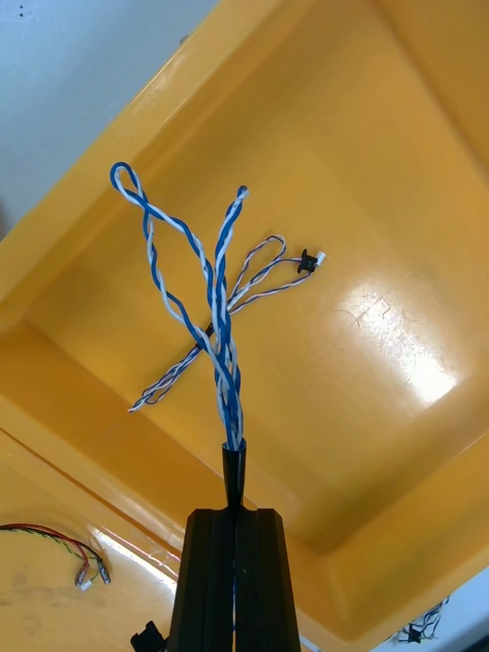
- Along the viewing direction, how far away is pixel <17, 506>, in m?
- about 0.287 meters
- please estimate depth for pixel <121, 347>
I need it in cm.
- about 25.8 centimeters
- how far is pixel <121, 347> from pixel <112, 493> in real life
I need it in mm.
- about 87 millimeters
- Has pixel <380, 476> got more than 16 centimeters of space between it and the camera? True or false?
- true
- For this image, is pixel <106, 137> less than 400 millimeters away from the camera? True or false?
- true
